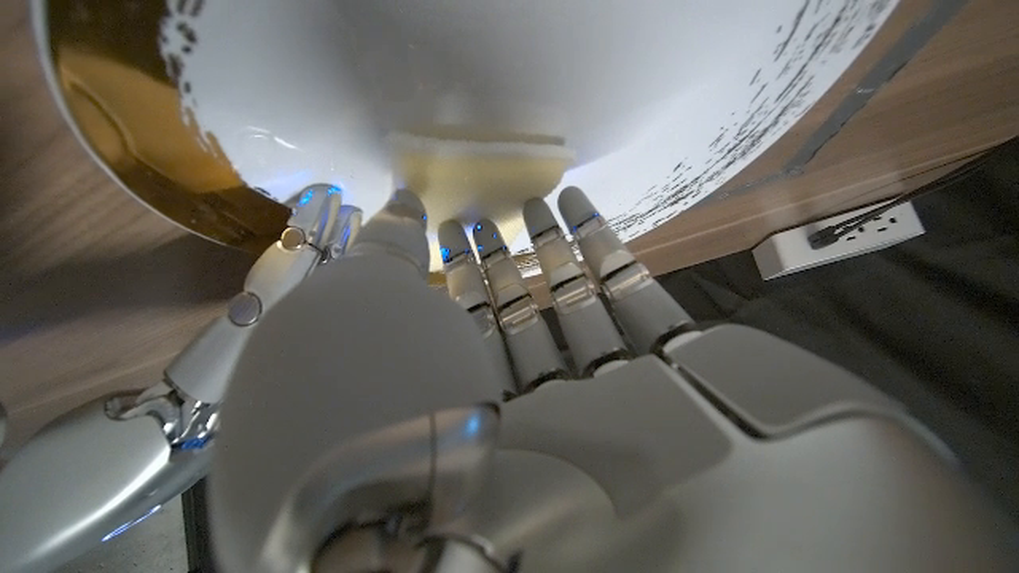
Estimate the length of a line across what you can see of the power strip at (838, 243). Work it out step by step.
True size ~ 5.0 cm
Edge pixels: (831, 218), (843, 258)
Size in pixels = sqrt((843 - 831)**2 + (258 - 218)**2) = 42 px
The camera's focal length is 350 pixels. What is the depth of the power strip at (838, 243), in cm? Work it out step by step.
Distance = focal length * true size / size in pixels = 350 * 5.0 / 42 = 41.7 cm
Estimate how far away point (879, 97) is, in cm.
19.7
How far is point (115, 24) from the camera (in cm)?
8.1
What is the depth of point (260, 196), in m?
0.146
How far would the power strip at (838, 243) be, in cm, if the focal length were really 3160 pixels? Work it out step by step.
Distance = focal length * true size / size in pixels = 3160 * 5.0 / 42 = 376.2 cm
